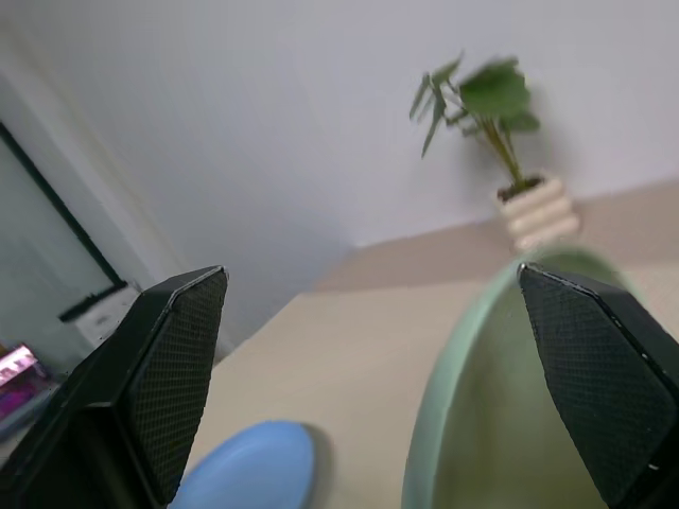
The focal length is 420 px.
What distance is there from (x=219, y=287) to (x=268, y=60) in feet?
2.783

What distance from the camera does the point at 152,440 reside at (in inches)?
2.48

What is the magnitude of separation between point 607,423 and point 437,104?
0.563 meters

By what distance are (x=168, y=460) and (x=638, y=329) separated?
0.079 metres

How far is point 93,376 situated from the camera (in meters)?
0.058

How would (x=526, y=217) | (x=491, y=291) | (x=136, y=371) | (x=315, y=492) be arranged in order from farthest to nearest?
(x=526, y=217)
(x=315, y=492)
(x=491, y=291)
(x=136, y=371)

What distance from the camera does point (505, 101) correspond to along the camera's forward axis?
522 millimetres

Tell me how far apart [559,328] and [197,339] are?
73 millimetres

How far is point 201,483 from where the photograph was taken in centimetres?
45.6

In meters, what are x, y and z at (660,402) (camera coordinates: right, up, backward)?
(0.048, -0.022, -0.061)

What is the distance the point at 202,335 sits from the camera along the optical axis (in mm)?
84

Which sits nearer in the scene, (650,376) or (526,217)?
(650,376)

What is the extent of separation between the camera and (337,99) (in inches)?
31.44

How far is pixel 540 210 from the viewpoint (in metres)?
0.557

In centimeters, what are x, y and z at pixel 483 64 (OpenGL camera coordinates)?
(22.0, 28.2, -61.6)

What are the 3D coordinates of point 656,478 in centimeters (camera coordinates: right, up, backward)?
(4.8, -3.4, -6.2)

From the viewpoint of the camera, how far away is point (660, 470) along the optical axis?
0.062 metres

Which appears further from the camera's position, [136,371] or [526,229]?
[526,229]

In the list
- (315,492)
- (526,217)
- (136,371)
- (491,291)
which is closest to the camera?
(136,371)

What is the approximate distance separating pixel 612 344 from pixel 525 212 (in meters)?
0.540

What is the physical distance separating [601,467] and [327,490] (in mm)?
351

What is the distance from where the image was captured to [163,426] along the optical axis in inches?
2.62

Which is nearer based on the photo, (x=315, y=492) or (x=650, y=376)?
(x=650, y=376)
